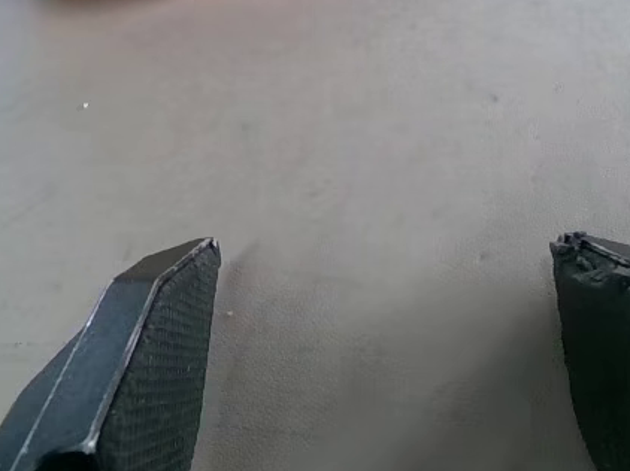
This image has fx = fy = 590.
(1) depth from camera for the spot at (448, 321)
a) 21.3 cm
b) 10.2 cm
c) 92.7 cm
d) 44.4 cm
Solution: b
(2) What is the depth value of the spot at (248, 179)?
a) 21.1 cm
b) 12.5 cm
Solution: b
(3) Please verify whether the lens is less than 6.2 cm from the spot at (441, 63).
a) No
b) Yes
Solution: a
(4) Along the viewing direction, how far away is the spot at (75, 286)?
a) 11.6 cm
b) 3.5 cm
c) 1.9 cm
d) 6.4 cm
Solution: a
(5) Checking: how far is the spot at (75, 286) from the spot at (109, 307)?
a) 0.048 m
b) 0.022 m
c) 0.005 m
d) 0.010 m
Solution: a
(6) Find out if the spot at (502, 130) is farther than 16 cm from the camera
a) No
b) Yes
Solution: a
